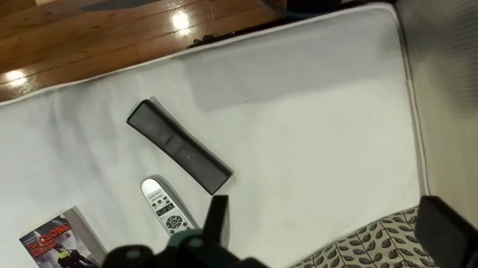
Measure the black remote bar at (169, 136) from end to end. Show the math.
True size ≈ 19.3 cm
Edges: (136, 107), (224, 183)
Apparent size = √((224 - 136)² + (183 - 107)²) = 116 px
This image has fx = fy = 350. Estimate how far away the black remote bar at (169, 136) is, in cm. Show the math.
Depth = focal length · true size / apparent size = 350 · 19.3 / 116 = 58.2 cm
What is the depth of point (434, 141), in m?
0.566
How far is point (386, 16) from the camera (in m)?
0.561
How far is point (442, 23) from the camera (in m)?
0.489
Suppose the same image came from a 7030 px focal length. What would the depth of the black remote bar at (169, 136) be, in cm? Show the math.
Depth = focal length · true size / apparent size = 7030 · 19.3 / 116 = 1169.6 cm
